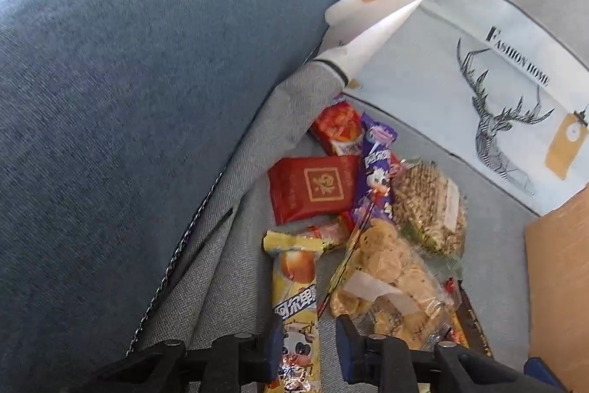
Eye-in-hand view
1. Treating the image as a 2D array with row 0 at the bottom, is the purple milk-candy wrapper in a lower-numbered row than the cartoon cow? Return JSON.
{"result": "no"}
2. Is a rightward move in the image the correct choice for getting from the round seeded cracker pack to the small red sachet located at (339, 127)? Return JSON.
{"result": "no"}
3. In which direction, rightward or leftward from the camera, would a sideways sweep of the round seeded cracker pack bring it into contact with the cartoon cow? Return JSON.
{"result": "leftward"}
